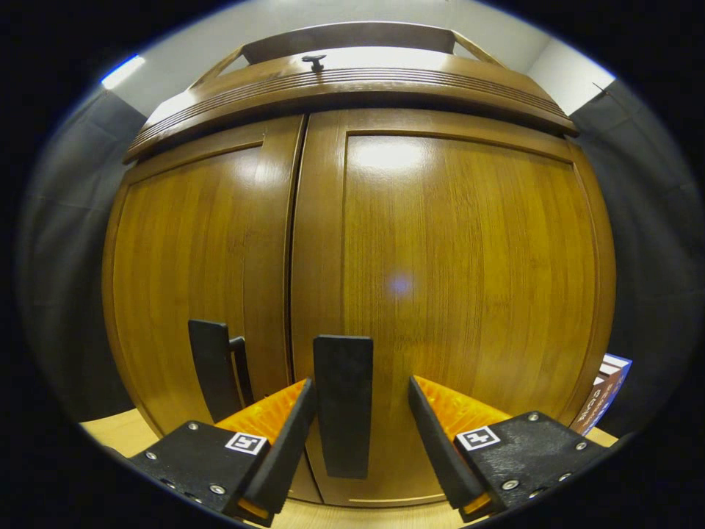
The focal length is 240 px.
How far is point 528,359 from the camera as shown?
0.418 feet

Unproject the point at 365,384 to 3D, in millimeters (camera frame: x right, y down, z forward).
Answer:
(7, 78, 119)

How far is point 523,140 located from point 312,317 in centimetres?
24.9

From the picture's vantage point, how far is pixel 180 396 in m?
0.162

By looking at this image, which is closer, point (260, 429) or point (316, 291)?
point (260, 429)

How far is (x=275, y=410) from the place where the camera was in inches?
3.67

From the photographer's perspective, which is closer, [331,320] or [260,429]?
[260,429]

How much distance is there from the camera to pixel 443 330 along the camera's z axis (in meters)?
0.141

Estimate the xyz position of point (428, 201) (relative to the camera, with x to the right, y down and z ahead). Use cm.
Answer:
(5.2, -4.9, 15.0)

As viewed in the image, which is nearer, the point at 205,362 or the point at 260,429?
the point at 260,429

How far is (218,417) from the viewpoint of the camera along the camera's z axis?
0.386 ft

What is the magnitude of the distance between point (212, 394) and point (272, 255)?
0.127 m

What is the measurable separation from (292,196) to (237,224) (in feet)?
0.170

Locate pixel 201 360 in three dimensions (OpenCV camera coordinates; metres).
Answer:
(-0.106, 0.075, 0.127)

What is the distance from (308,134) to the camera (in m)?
0.167

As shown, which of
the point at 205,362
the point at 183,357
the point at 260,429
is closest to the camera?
the point at 260,429

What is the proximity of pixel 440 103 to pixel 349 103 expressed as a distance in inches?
3.36

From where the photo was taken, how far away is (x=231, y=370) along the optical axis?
0.129 meters

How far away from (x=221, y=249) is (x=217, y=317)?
0.063m

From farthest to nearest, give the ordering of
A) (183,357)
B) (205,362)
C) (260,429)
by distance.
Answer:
(183,357), (205,362), (260,429)

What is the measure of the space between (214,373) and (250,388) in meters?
0.037

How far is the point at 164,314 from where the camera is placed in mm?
171

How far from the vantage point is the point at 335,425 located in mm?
115
